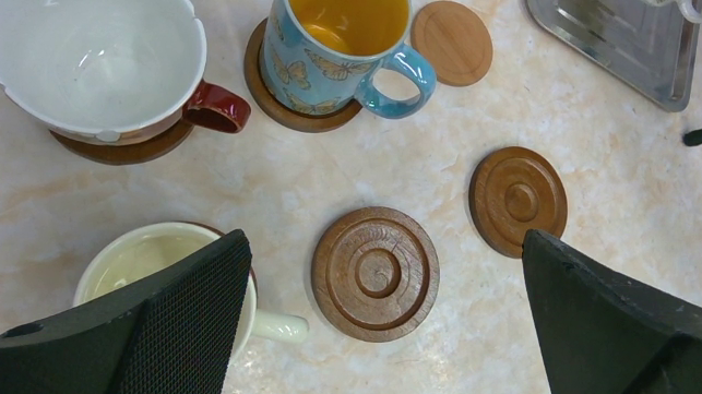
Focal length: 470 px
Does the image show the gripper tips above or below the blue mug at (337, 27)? The gripper tips appear below the blue mug at (337, 27) in the image.
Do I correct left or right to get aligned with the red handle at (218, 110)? Left!
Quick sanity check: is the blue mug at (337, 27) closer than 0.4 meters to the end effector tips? Yes
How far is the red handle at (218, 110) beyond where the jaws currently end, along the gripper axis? That'd be 141 millimeters.
